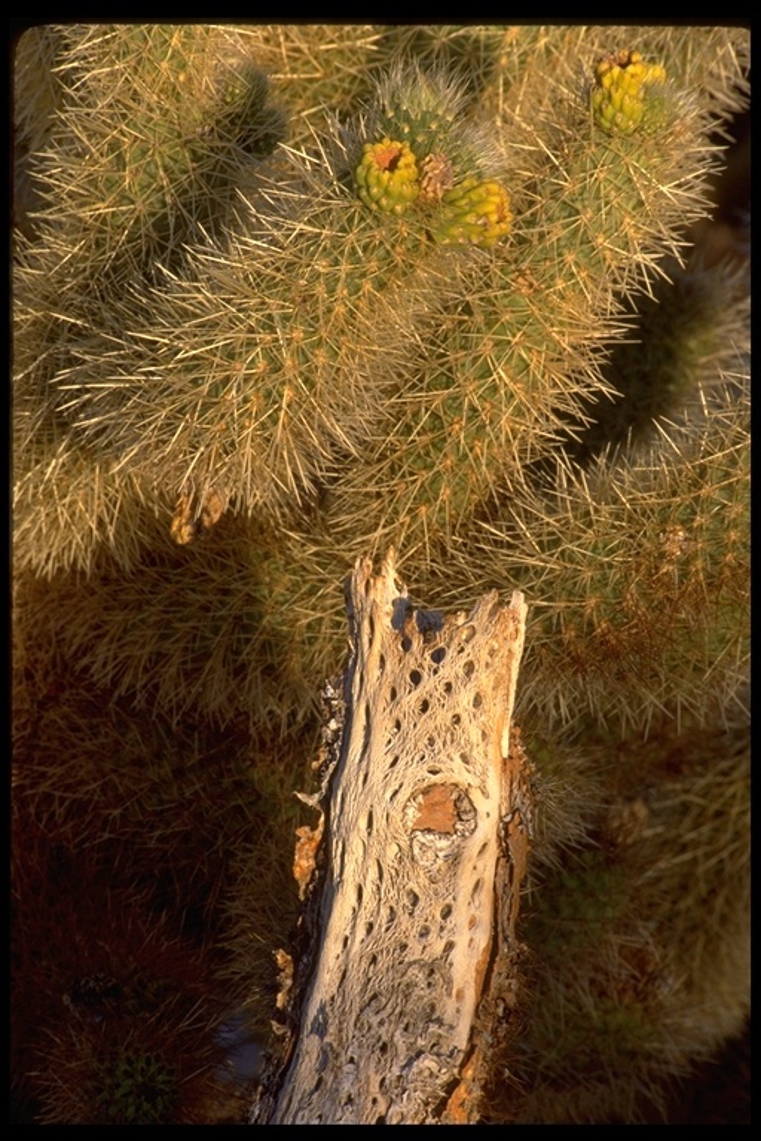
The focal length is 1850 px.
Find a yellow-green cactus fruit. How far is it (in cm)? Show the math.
Position in the image: (626, 94)
Opposite edges: (622, 134), (630, 52)
Size in the image = sqrt((630 - 622)**2 + (134 - 52)**2) = 82 px
Physical size ~ 2.8 cm
Depth = focal length * physical size / size in the image = 1850 * 2.8 / 82 = 63.2 cm
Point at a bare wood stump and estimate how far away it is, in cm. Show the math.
Position in the image: (407, 871)
Opposite edges: (372, 1120), (439, 617)
Size in the image = sqrt((439 - 372)**2 + (1120 - 617)**2) = 507 px
Physical size ~ 16.1 cm
Depth = focal length * physical size / size in the image = 1850 * 16.1 / 507 = 58.7 cm
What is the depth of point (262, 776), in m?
0.757
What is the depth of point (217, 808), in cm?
75.7
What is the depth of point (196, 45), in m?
0.677
